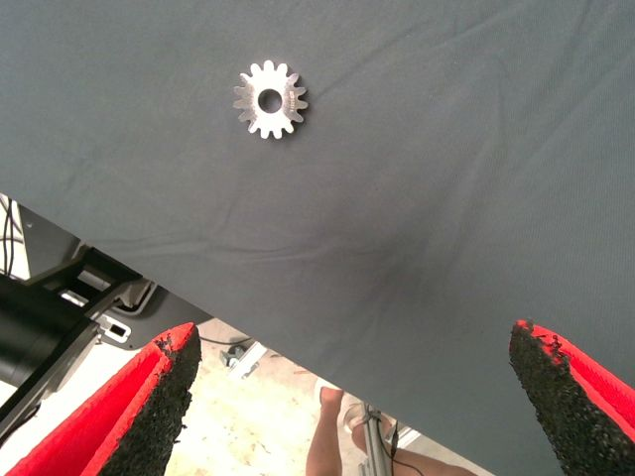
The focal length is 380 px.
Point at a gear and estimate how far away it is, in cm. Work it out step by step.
Pixel: (265, 79)
Edges: (252, 64), (284, 129)
Apparent span = √((284 − 252)² + (129 − 64)²) = 72 px
True span ≈ 4.9 cm
Distance = focal length × true span ÷ apparent span = 380 × 4.9 ÷ 72 = 25.9 cm
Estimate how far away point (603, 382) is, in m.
0.072
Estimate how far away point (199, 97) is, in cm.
27.6
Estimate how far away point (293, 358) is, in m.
0.376
